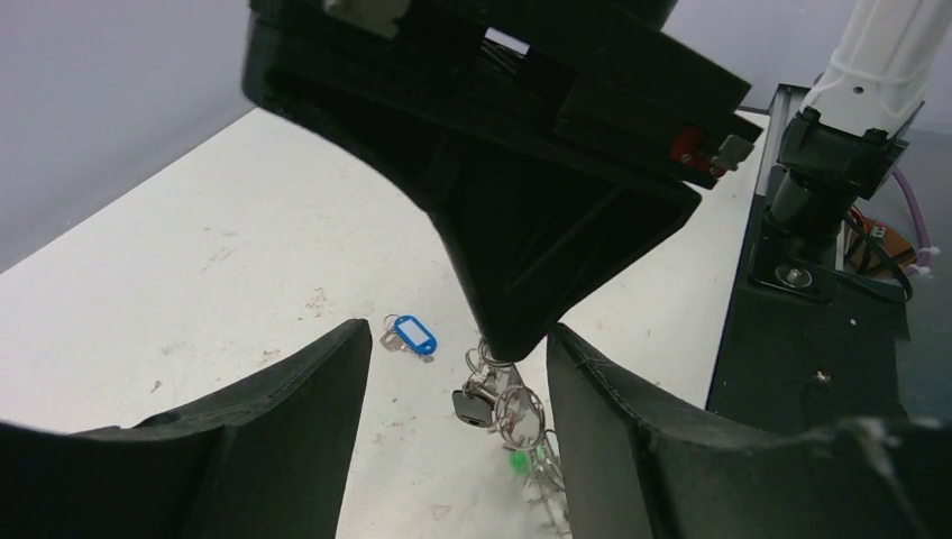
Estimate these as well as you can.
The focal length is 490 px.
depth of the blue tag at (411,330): 0.440 metres
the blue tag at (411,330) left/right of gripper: Left
